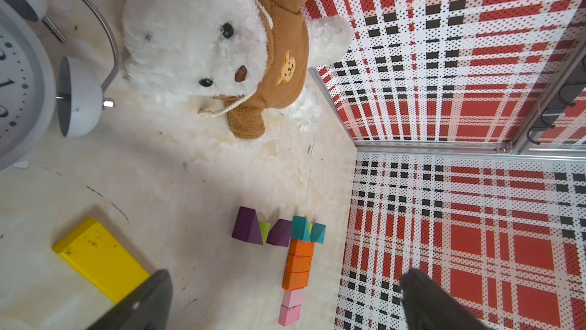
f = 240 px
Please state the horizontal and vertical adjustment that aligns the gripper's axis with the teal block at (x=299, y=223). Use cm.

right: 2.8 centimetres / down: 24.9 centimetres

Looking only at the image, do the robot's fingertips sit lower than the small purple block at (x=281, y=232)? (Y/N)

Y

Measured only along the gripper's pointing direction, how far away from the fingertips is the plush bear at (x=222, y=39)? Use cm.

15.0 centimetres

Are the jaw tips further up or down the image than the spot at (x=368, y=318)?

up

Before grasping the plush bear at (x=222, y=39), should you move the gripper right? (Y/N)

N

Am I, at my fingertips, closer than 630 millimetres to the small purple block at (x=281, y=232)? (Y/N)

Y

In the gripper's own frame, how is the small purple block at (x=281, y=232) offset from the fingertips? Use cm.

left: 0.8 centimetres / down: 21.9 centimetres / forward: 24.4 centimetres

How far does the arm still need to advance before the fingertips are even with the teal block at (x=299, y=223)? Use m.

0.295 metres

